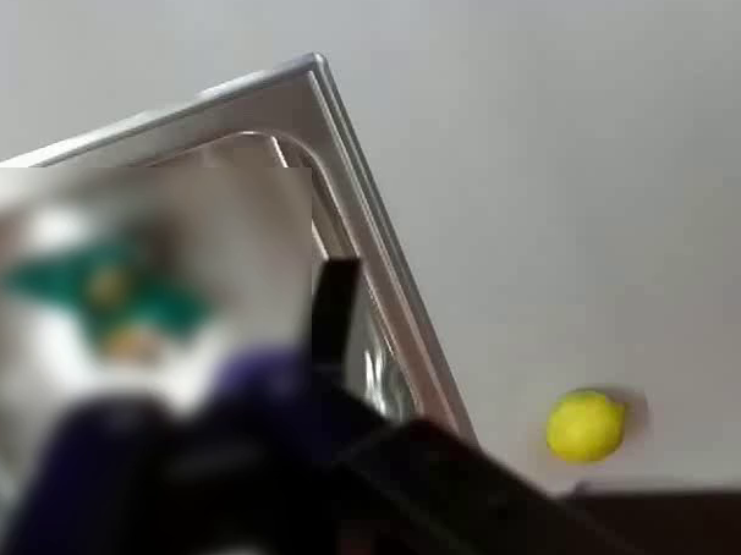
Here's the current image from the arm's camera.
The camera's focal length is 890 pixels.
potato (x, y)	No potato in view.
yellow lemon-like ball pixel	column 587, row 426
